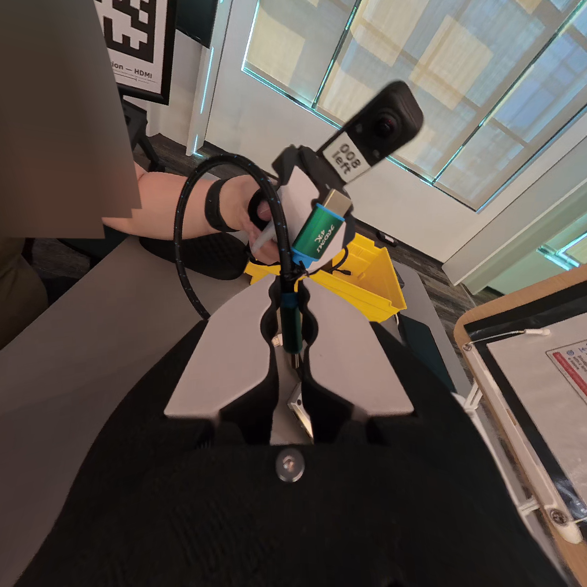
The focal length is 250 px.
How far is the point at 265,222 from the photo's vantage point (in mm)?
223

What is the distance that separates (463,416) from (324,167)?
0.230 m

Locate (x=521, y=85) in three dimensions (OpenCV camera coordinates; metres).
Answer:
(2.029, -1.854, 2.195)

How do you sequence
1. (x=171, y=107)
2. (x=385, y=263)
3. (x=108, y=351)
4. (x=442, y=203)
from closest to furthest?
1. (x=108, y=351)
2. (x=385, y=263)
3. (x=171, y=107)
4. (x=442, y=203)

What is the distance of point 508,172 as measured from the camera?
2.666 metres

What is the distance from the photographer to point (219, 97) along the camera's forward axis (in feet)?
7.521

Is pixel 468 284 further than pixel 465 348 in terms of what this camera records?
Yes

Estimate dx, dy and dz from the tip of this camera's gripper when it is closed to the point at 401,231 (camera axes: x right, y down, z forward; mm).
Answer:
(1375, -778, 2976)

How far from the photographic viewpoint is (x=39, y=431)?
0.222 meters

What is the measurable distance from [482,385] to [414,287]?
474 mm

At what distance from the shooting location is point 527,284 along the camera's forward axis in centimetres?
357.5

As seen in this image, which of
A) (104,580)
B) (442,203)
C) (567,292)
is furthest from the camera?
(442,203)

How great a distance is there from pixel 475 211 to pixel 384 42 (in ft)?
6.523

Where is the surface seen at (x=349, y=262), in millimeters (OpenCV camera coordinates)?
(143, -79, 623)

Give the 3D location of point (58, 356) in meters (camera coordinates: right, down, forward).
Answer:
(-0.253, 0.068, 0.264)

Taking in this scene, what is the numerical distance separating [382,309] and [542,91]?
329.3 centimetres

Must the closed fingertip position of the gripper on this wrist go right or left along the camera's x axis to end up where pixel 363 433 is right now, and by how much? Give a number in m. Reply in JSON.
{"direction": "right", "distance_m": 0.018}

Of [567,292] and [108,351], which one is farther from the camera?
[567,292]

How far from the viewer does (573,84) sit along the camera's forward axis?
7.139 feet

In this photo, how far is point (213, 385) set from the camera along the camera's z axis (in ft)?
0.233

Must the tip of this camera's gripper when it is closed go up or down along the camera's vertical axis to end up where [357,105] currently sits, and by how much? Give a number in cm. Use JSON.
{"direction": "up", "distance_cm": 176.9}

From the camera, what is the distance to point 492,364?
0.346 metres

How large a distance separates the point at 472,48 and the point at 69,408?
10.795 ft

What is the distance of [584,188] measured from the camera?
8.117 ft

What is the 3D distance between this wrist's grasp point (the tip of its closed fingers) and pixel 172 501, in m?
0.112

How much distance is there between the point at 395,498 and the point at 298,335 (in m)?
0.096

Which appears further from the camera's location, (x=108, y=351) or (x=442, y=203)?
(x=442, y=203)
